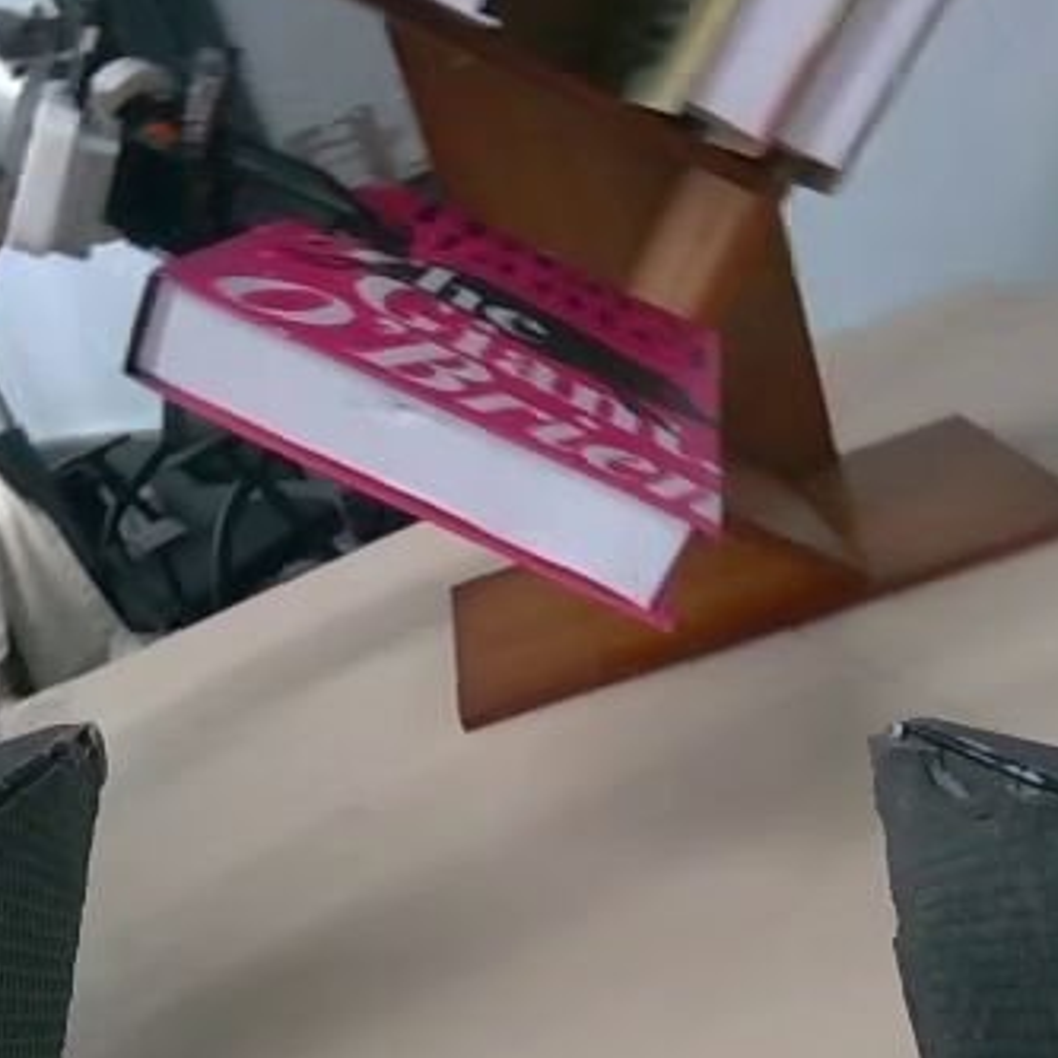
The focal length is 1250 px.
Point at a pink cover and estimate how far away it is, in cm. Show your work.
Position in the image: (443, 312)
Opposite edges: (264, 226), (720, 437)
Span in pixels = sqrt((720 - 264)^2 + (437 - 226)^2) = 502 px
Physical span: about 15.9 cm
Distance from the camera = focal length * physical span / span in pixels = 1250 * 15.9 / 502 = 39.6 cm
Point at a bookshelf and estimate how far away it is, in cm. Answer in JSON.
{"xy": [789, 544], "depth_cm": 53.6}
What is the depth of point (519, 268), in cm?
46.1
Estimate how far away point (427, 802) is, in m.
0.54
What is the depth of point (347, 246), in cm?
41.4
